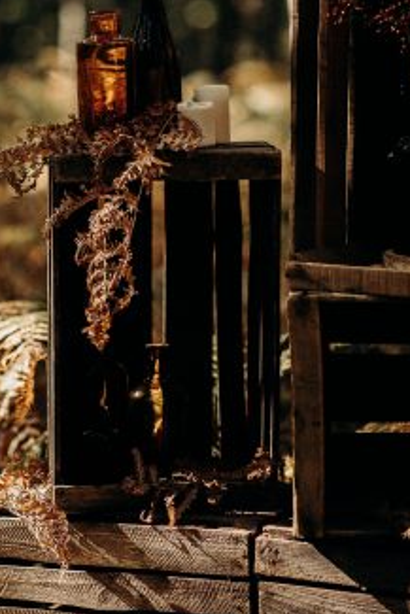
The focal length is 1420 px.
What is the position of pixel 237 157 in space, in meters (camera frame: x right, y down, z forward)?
(0.09, -0.40, 3.80)

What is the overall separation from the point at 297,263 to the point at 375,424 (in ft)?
3.39

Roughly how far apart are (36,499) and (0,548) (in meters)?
0.18

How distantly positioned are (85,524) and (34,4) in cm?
2534

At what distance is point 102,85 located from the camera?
3.92 m

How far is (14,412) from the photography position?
504 cm

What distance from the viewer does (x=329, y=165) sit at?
12.2ft

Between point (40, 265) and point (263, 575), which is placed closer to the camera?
point (263, 575)

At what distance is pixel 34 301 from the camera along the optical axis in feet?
19.8

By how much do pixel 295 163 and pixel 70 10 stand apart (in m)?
17.9

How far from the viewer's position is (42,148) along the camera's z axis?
388 centimetres

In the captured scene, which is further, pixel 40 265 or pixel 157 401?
pixel 40 265

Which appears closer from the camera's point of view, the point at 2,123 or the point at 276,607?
the point at 276,607

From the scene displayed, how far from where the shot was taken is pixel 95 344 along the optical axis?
383 cm

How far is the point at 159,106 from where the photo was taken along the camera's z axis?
3.86 metres

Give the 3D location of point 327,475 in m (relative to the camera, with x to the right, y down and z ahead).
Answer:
(0.36, 0.49, 4.19)

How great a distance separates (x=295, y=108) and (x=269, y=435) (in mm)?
1027

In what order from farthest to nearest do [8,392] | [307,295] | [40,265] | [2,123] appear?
[2,123] → [40,265] → [8,392] → [307,295]

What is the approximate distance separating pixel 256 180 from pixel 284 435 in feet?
5.80

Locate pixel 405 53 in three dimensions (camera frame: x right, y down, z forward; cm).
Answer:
(54, -68, 382)

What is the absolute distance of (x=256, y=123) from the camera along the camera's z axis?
28.6 ft

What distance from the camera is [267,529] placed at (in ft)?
12.8

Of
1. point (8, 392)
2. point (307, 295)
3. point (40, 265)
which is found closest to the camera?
point (307, 295)
